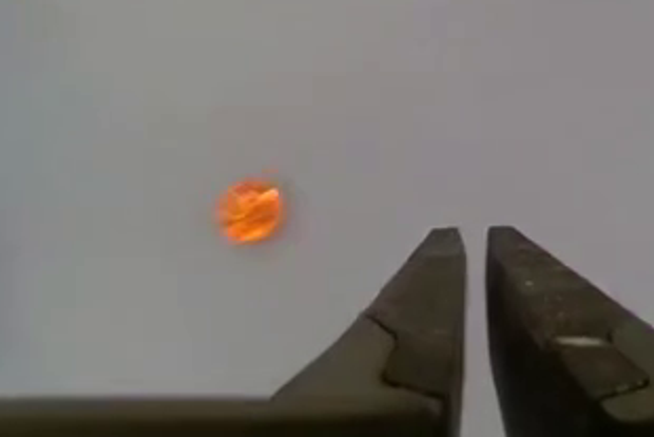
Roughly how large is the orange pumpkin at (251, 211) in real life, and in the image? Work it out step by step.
Actual size ≈ 2.5 cm
Opposite edges: (251, 180), (251, 243)
Size in the image = 243 - 180 = 63 px
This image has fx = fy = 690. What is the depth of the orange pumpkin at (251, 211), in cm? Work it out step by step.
Distance from the camera = focal length · actual size / size in the image = 690 · 2.5 / 63 = 27.4 cm
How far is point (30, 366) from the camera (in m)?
0.273
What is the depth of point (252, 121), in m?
0.282
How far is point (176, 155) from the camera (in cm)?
28.5
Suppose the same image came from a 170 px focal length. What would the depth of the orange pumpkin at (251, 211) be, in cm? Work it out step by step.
Distance from the camera = focal length · actual size / size in the image = 170 · 2.5 / 63 = 6.7 cm
